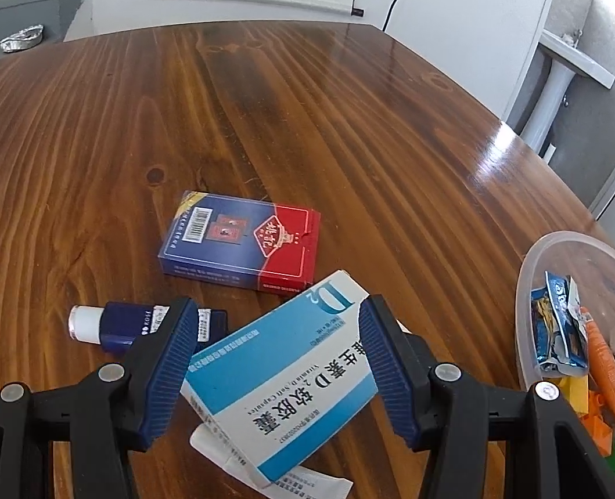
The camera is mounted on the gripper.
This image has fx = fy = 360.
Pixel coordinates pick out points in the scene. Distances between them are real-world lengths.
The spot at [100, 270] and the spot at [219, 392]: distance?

126 millimetres.

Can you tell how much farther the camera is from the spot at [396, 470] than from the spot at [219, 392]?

25 millimetres.

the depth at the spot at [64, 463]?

126 millimetres.

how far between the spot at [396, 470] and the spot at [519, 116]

2425 millimetres.

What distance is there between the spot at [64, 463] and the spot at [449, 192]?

347 millimetres.

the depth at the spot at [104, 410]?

61 millimetres.

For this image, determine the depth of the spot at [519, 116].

1928 millimetres.

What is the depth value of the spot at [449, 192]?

305 millimetres.

